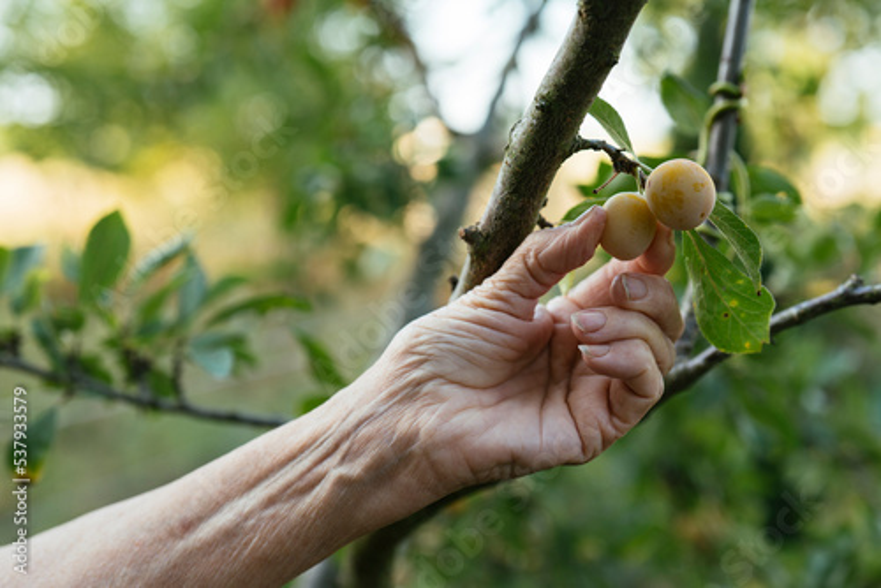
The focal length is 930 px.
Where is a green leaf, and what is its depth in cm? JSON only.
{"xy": [726, 300], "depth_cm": 41.9}
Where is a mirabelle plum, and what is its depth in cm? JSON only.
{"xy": [681, 194], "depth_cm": 38.6}
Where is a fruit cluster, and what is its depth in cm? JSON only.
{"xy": [661, 205], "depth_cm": 39.2}
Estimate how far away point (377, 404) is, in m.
0.448
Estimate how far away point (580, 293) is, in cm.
48.8
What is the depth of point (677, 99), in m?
0.567
